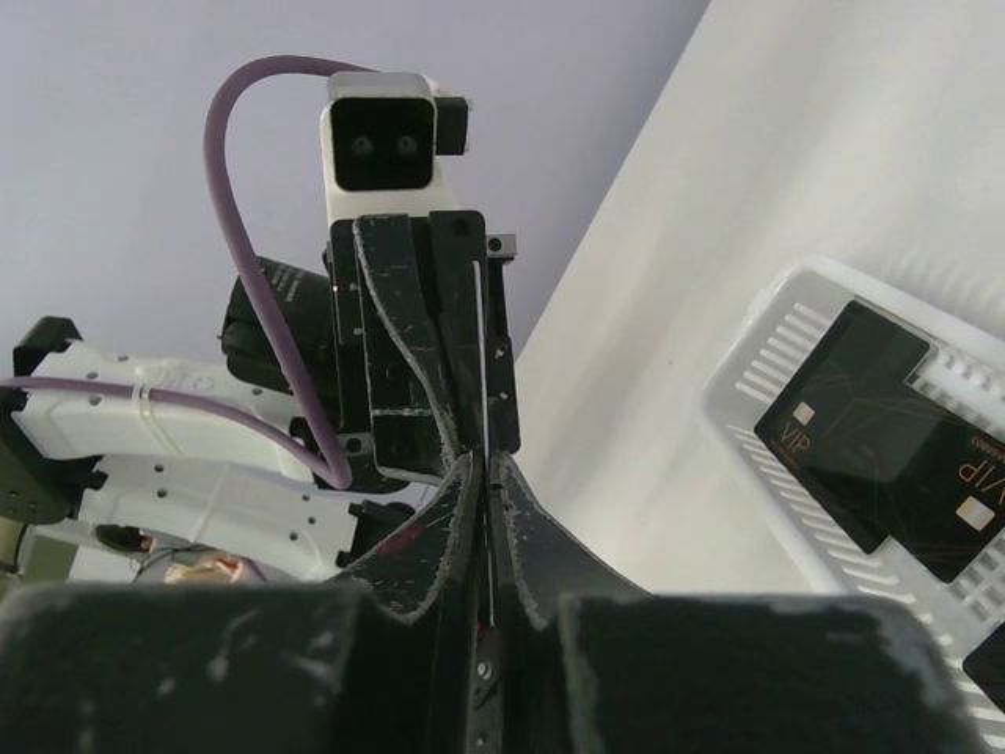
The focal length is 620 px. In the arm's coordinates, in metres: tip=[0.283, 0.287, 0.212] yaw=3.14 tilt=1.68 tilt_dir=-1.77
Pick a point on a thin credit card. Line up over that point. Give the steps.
Thin credit card: at (899, 467)
Spot straight below the gripper: (966, 665)
Error right in the image ≈ 0.021 m, ignoring height (the point only appears left of the landing spot because of the viewpoint)
Error up in the image ≈ 0.076 m
Image right, in the arm's axes = (cos(yaw), sin(yaw)) = (cos(3.14), sin(3.14)) = (-1.000, 0.002)
Image up, in the arm's axes = (-sin(yaw), cos(yaw)) = (-0.002, -1.000)
Move = error right · image right + error up · image up = 0.021 · (-1.000, 0.002) + 0.076 · (-0.002, -1.000) = (-0.021, -0.076) m
New position = tip + move = (0.283, 0.287) + (-0.021, -0.076) = (0.262, 0.211) m
Length of the move = √((-0.021)² + (-0.076)²) = 0.079 m
Lined up to begin with (within 0.02 m)? 0.079 ≥ 0.02, so no
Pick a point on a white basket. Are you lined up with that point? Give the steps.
White basket: at (790, 318)
Spot straight below the gripper: (966, 665)
Error right in the image ≈ 0.027 m, ignoring height (the point only appears left of the landing spot because of the viewpoint)
Error up in the image ≈ 0.171 m
Image right, in the arm's axes = (cos(yaw), sin(yaw)) = (cos(3.14), sin(3.14)) = (-1.000, 0.002)
Image up, in the arm's axes = (-sin(yaw), cos(yaw)) = (-0.002, -1.000)
Move = error right · image right + error up · image up = 0.027 · (-1.000, 0.002) + 0.171 · (-0.002, -1.000) = (-0.027, -0.171) m
New position = tip + move = (0.283, 0.287) + (-0.027, -0.171) = (0.256, 0.116) m
Length of the move = √((-0.027)² + (-0.171)²) = 0.173 m
Lined up (within 0.02 m)? 0.173 ≥ 0.02, so no
